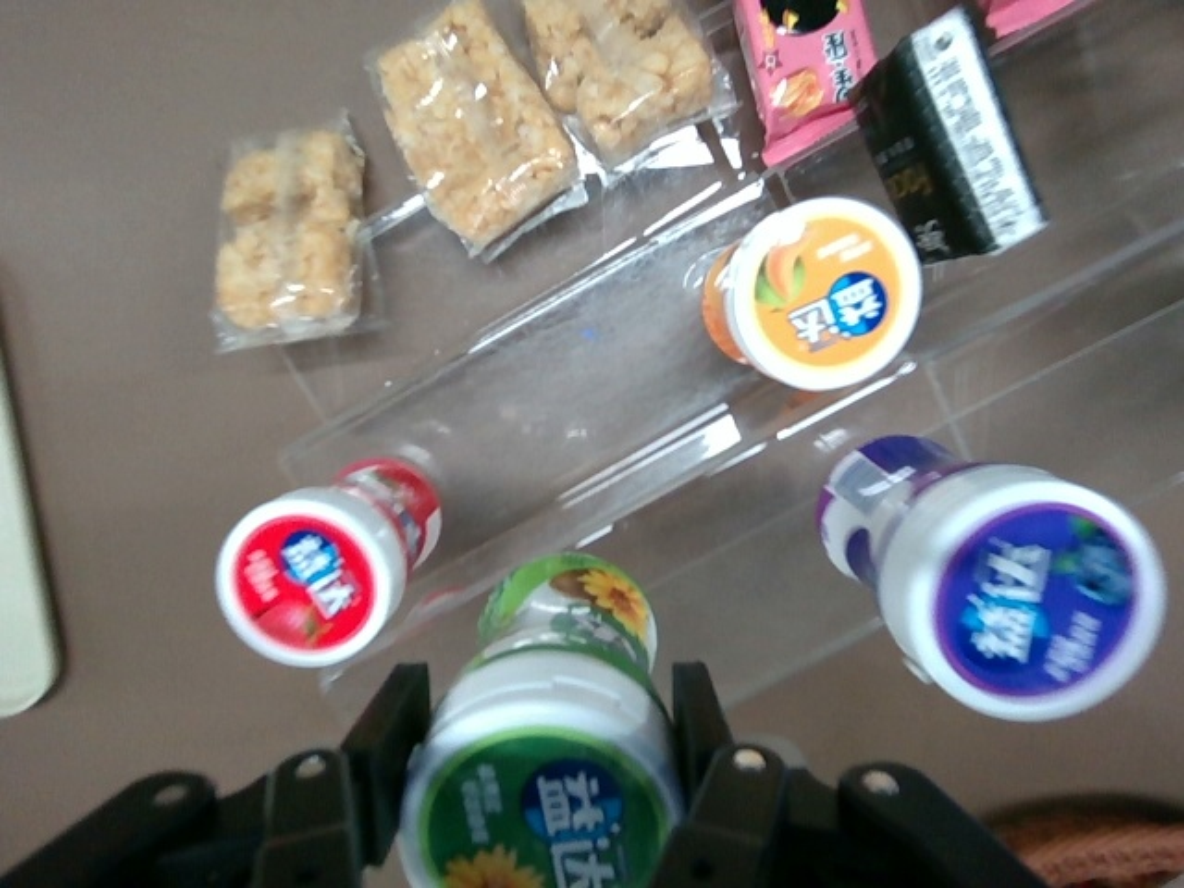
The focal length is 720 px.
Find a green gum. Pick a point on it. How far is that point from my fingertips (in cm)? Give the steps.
Where the fingertips would meet: at (555, 690), depth: about 15.5 cm
Green gum: at (548, 722), depth: about 12.7 cm
Forward = object depth - fingertip depth = 12.7 - 15.5 = -2.8 cm
Right of the fingertips: about 0.0 cm
Down from the fingertips: about -0.4 cm
Straight-line distance = sqrt(forward^2 + right^2 + down^2) = sqrt((-2.8)^2 + 0.0^2 + (-0.4)^2) = 2.8 cm
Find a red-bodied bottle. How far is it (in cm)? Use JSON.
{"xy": [326, 561], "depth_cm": 22.1}
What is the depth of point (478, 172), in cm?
32.6
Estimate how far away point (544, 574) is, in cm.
19.7
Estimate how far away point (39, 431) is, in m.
0.393
